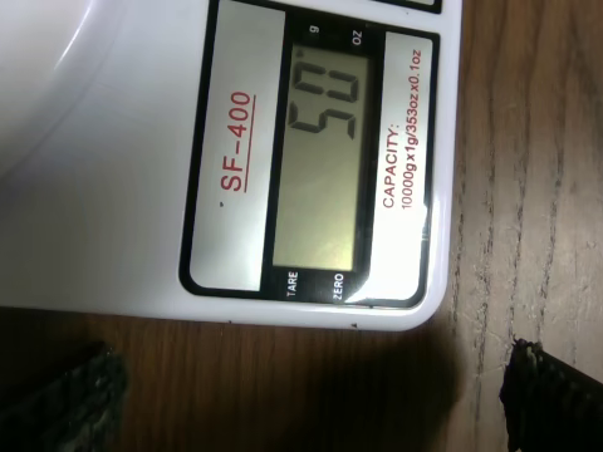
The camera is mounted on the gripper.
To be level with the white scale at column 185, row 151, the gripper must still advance 1.7 centimeters.
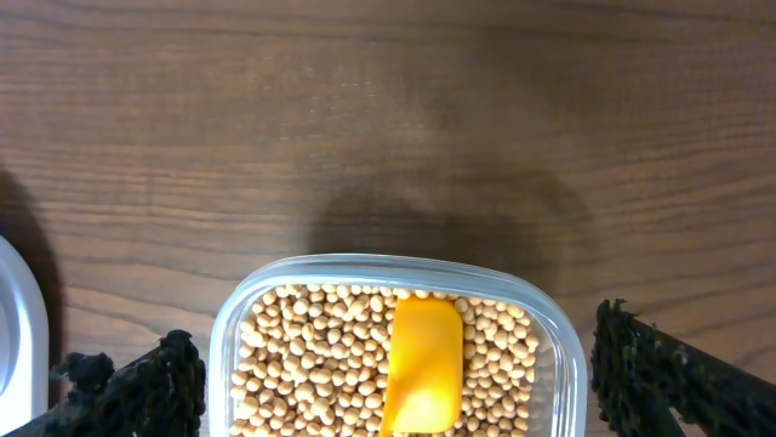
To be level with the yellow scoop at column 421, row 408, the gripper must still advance 4.2 centimeters.
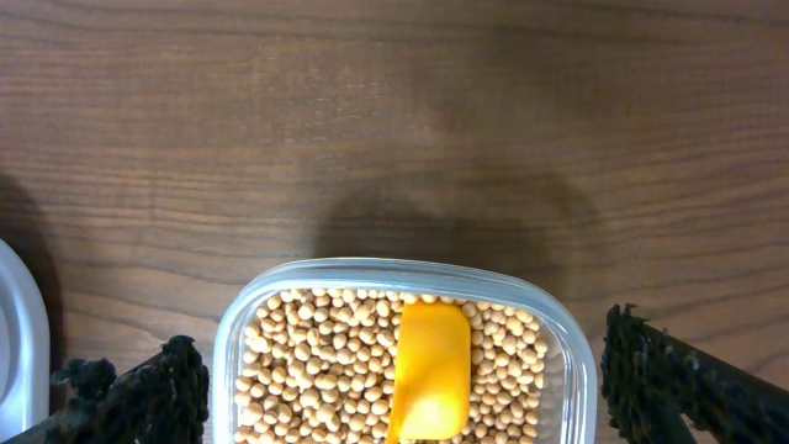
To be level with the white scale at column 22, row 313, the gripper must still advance 12.1 centimeters.
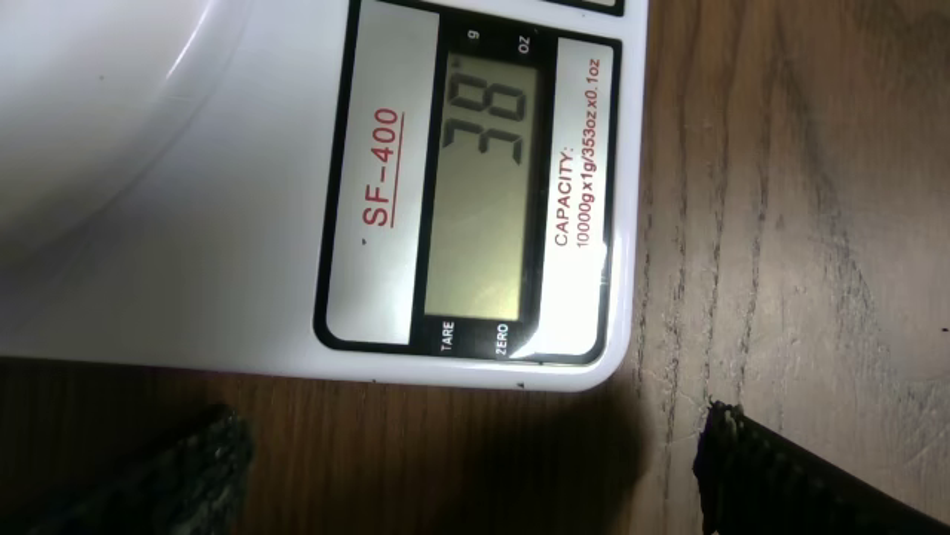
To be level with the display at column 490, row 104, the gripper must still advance 3.1 centimeters.
